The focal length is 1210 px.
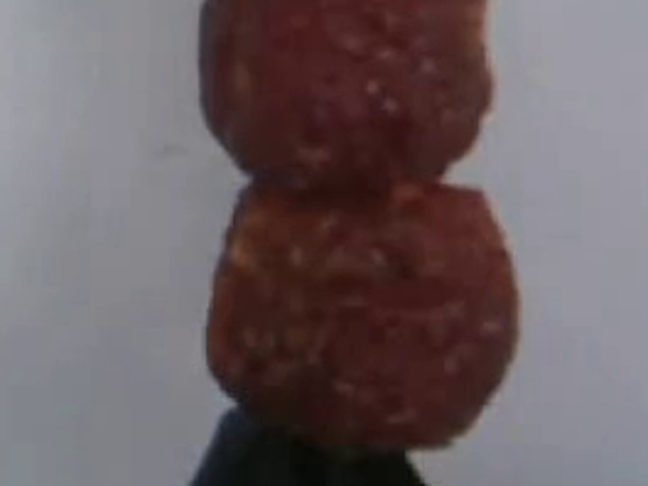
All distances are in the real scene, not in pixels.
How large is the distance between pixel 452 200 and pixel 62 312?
0.07 metres

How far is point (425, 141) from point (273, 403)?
2.4cm

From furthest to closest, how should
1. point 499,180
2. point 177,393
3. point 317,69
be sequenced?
point 177,393 > point 499,180 > point 317,69

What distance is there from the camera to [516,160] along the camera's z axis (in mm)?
129

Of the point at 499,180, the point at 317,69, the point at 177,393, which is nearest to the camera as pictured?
the point at 317,69

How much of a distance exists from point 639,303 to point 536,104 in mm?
24

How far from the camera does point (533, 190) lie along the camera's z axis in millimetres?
129

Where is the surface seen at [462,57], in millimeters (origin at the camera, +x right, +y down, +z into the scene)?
(11, -15, 95)

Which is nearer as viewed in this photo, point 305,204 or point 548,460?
point 305,204

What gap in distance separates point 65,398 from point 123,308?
17mm

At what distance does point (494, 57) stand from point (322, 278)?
42mm

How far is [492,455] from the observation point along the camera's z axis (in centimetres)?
14.1

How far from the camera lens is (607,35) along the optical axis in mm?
121

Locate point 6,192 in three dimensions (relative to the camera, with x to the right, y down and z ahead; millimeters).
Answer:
(-40, -6, 150)

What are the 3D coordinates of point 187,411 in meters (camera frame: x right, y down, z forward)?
(-0.017, 0.021, 0.152)

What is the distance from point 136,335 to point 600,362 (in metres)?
0.06

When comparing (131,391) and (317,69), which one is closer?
(317,69)

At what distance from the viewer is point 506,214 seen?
0.429ft

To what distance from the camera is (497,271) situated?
0.10m

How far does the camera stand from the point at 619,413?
0.14 m

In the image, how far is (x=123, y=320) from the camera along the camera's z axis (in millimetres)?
151

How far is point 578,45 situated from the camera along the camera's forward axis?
0.12 m

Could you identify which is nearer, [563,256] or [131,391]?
[563,256]
